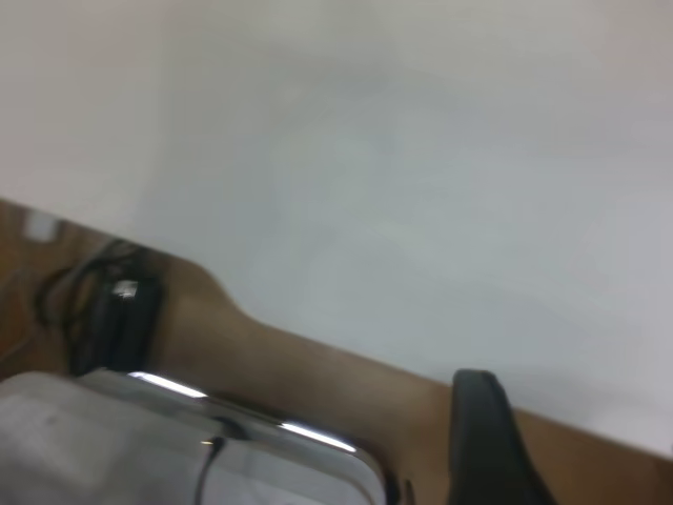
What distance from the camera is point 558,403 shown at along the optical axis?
0.404m

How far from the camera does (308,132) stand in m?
0.452

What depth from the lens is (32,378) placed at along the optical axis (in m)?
0.809

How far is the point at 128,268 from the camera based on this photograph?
1442 mm

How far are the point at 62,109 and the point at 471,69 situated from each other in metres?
0.298

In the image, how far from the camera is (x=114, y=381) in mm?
985

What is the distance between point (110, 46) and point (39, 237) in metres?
1.112

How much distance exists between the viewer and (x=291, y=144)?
1.481 feet

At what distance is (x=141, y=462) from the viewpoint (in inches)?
29.50

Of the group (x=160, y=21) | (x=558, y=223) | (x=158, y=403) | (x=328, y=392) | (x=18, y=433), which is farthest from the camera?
(x=328, y=392)

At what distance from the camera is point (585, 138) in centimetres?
42.7

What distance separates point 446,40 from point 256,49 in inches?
5.35

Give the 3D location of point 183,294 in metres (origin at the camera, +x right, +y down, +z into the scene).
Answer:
(-0.322, 0.079, 1.401)

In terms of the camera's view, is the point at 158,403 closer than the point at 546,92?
No

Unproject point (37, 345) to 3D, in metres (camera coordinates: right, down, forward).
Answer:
(-0.649, 0.194, 1.428)

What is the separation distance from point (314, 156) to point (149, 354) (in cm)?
105.1

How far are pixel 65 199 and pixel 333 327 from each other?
21.6 cm

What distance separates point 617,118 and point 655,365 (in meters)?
0.161

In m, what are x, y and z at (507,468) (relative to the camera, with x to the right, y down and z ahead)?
(0.025, 0.030, 0.090)

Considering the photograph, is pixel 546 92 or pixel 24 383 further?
pixel 24 383

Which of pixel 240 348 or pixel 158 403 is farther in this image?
pixel 240 348

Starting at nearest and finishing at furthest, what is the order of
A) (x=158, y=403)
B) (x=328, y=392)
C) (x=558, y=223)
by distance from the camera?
(x=558, y=223), (x=158, y=403), (x=328, y=392)

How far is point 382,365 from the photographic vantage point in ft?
1.387
